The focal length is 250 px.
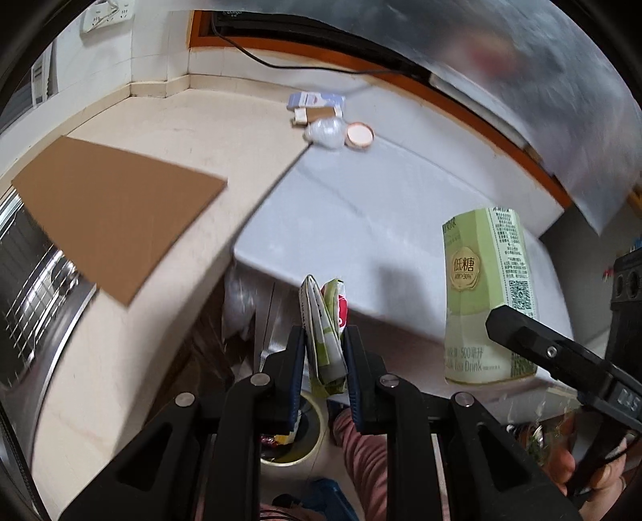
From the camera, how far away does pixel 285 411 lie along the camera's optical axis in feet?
0.226

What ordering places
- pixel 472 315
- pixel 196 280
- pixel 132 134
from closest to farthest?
1. pixel 472 315
2. pixel 196 280
3. pixel 132 134

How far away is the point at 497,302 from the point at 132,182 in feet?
1.184

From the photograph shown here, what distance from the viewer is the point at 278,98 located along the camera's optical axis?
436mm

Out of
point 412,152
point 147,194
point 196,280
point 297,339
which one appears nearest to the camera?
point 297,339

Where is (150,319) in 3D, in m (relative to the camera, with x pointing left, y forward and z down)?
(0.131, 0.156, 0.038)

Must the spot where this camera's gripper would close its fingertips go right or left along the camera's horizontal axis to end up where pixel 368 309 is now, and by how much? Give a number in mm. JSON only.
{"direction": "right", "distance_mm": 44}

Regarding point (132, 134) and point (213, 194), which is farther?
point (132, 134)

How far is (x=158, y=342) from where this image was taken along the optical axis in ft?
0.493

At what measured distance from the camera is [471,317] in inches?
5.19

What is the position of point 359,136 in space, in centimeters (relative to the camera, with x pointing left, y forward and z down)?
(-6.6, 36.8, -22.3)

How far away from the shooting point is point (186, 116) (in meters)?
0.340

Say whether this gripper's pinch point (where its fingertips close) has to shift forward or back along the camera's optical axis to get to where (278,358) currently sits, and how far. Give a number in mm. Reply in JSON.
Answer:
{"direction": "back", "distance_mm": 37}

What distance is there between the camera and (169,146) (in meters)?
0.277

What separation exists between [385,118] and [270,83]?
0.843 ft

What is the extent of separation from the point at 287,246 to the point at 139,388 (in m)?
0.181

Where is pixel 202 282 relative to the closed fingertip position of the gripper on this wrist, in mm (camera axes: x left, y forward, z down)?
(100, 64, -24)

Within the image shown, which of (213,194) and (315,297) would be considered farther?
(213,194)

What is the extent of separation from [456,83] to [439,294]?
357 mm

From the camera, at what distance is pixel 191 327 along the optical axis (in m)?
0.204

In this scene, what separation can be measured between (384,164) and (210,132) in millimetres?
288

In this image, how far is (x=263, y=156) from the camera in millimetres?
306

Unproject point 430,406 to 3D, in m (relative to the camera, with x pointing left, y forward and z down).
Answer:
(-0.037, 0.068, 0.046)

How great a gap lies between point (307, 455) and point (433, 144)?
0.805 metres

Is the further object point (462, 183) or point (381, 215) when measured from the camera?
point (462, 183)

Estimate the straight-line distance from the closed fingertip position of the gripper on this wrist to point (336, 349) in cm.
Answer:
2.5

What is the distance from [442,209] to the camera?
353 millimetres
